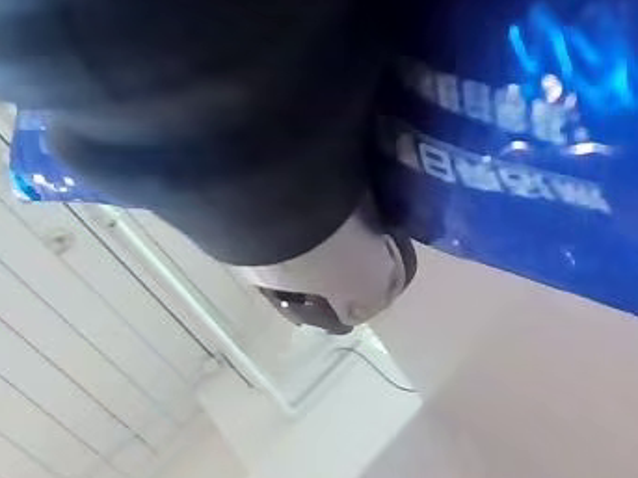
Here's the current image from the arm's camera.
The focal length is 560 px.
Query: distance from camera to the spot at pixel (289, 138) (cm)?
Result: 7
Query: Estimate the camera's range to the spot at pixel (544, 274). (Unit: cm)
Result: 8
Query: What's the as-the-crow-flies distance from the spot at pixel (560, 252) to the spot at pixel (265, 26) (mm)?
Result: 48
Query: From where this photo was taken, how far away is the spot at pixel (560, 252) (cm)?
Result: 7
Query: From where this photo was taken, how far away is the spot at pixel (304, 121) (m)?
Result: 0.07
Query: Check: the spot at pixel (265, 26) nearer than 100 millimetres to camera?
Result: yep
